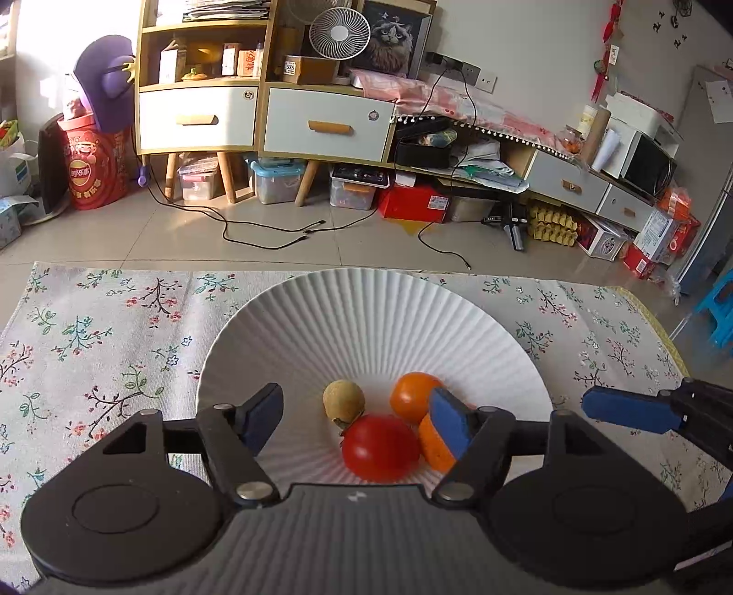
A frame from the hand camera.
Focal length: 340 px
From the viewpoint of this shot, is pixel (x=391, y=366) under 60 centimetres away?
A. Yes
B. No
A. Yes
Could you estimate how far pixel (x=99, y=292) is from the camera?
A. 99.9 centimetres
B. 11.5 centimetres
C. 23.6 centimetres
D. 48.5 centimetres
C. 23.6 centimetres
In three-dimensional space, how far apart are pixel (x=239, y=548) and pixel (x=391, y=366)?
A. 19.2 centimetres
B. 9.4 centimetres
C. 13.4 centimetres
A. 19.2 centimetres
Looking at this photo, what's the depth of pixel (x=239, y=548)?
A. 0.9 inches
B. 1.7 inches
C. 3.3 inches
B. 1.7 inches
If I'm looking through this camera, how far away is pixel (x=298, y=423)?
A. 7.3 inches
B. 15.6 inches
A. 7.3 inches
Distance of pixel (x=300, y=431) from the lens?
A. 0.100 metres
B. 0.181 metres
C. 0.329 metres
B. 0.181 metres
